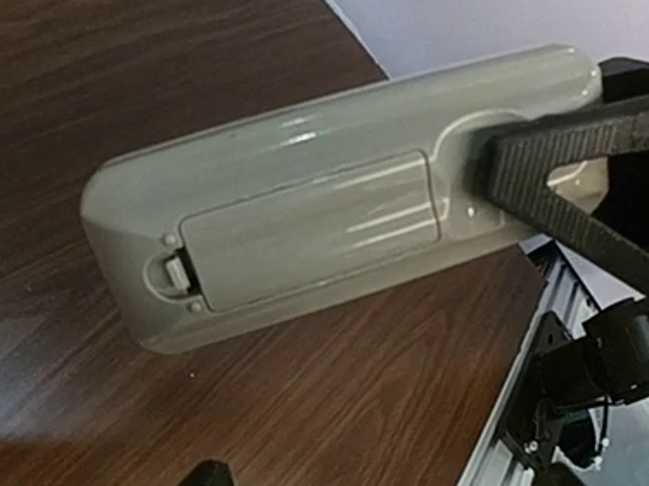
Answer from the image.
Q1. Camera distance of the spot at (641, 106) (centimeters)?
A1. 12.1 centimeters

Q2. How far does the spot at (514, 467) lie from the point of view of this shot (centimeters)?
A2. 45.8 centimeters

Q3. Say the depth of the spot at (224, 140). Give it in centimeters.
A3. 12.1 centimeters

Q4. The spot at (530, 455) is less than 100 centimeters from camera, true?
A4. Yes

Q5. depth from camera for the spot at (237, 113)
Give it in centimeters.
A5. 45.6 centimeters

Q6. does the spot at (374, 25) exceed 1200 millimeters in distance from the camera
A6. No

